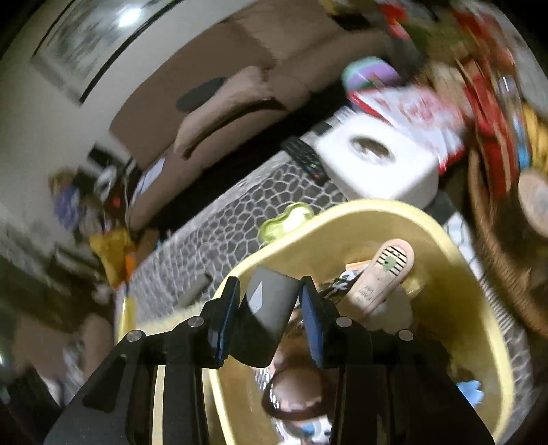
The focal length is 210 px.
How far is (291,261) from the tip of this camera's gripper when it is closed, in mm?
58

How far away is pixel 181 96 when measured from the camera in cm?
112.4

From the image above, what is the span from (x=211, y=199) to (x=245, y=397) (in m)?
1.04

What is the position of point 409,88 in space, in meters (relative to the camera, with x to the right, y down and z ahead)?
(0.275, -0.272, 0.276)

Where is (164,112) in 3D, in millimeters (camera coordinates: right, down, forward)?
(-721, -796, 1171)

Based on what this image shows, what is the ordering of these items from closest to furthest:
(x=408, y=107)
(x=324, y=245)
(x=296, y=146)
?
(x=324, y=245) → (x=408, y=107) → (x=296, y=146)

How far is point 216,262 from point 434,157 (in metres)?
0.43

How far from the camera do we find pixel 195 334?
0.07 meters

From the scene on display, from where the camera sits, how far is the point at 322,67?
2.437 feet

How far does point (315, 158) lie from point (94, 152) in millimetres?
1791

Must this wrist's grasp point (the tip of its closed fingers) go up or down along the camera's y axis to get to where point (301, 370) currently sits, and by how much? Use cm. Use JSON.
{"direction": "down", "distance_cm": 6.2}

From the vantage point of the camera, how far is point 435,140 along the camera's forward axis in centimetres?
21.3

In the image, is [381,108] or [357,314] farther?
[381,108]

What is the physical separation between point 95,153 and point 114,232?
2.710 feet

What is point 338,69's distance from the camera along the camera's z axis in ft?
2.42

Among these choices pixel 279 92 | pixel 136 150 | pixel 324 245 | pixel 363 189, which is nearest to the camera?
pixel 324 245

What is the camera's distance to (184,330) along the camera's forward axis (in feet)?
0.23

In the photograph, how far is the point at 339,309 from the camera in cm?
14.8

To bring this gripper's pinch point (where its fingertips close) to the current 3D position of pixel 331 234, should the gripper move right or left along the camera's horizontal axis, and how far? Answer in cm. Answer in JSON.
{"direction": "right", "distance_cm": 5.0}

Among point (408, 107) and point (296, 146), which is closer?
point (408, 107)

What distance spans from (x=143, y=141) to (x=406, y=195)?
163.2 centimetres

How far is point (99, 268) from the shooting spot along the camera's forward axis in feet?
3.72

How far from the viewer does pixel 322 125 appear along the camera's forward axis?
0.45 metres

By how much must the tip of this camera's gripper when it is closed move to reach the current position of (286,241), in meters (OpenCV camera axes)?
(0.014, -0.025, 0.042)

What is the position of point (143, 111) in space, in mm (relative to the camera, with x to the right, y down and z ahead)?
(-890, -826, 1143)

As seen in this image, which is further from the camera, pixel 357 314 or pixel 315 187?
pixel 315 187

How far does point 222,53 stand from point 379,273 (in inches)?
58.86
